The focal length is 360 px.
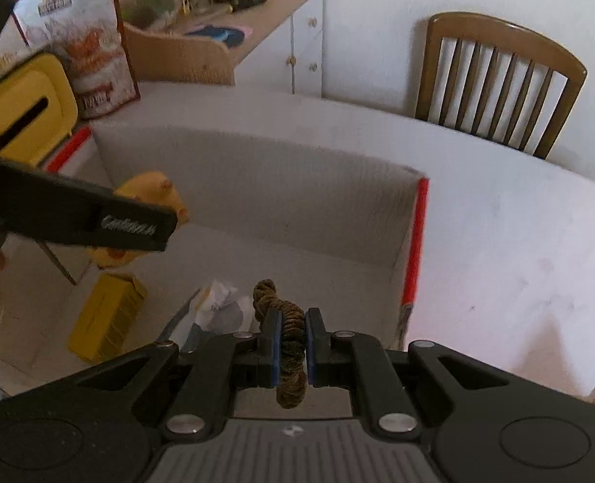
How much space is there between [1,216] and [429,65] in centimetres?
94.9

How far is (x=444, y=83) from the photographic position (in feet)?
2.85

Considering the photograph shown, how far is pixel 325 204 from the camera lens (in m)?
0.26

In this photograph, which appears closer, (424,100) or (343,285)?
(343,285)

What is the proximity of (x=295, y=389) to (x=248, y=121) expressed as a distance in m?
0.37

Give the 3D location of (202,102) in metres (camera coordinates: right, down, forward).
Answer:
(-0.130, -0.191, 0.460)

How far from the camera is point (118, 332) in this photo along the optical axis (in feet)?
0.81

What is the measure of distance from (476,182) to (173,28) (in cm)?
60.5

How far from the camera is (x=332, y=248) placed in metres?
0.30

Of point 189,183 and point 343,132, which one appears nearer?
point 189,183

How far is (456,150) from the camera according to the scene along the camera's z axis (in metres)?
0.39

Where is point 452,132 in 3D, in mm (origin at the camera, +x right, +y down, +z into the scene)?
(197, -137, 416)

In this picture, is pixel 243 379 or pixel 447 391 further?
pixel 243 379

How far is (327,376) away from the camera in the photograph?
3.53 inches

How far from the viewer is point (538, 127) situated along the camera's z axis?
840 millimetres

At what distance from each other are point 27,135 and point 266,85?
0.43 metres

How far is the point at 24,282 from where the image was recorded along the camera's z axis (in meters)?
0.23

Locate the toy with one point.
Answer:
(150,192)
